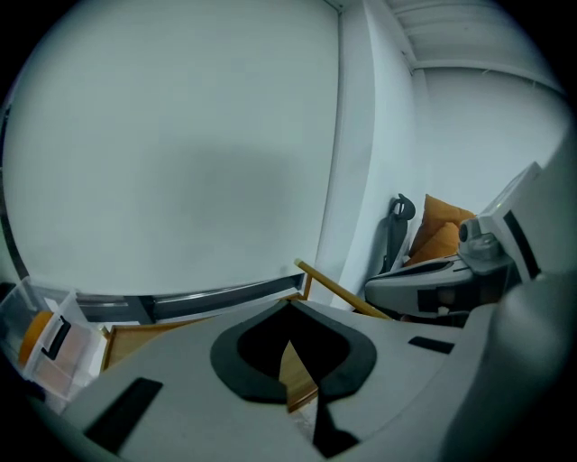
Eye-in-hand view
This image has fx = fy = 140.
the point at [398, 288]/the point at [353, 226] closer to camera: point at [398, 288]
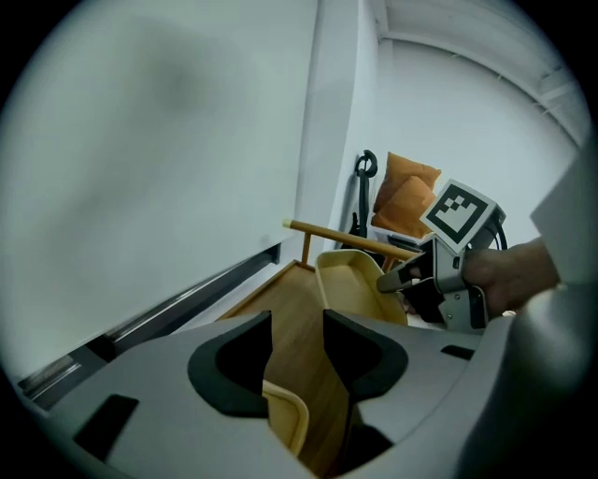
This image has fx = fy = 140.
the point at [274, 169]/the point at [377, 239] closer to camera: point at [274, 169]
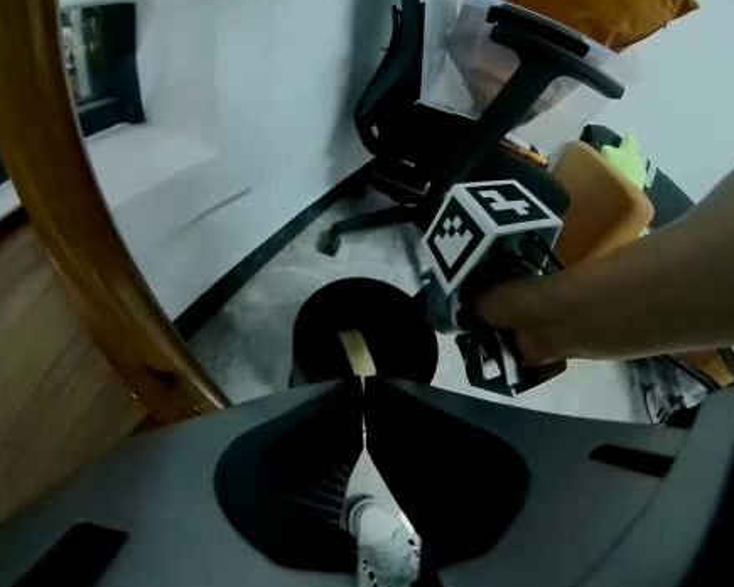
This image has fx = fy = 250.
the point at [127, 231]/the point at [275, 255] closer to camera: point at [127, 231]
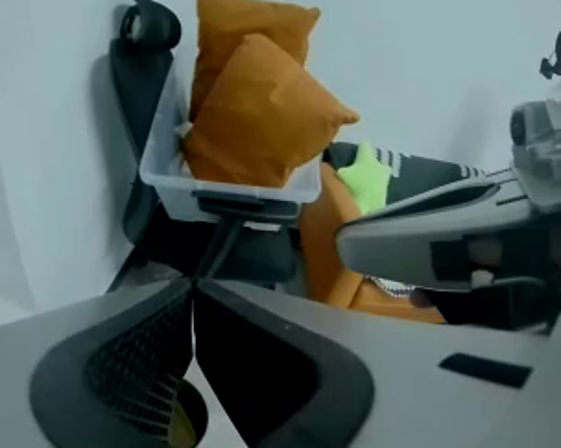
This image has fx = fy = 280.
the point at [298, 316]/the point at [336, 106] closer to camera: point at [298, 316]
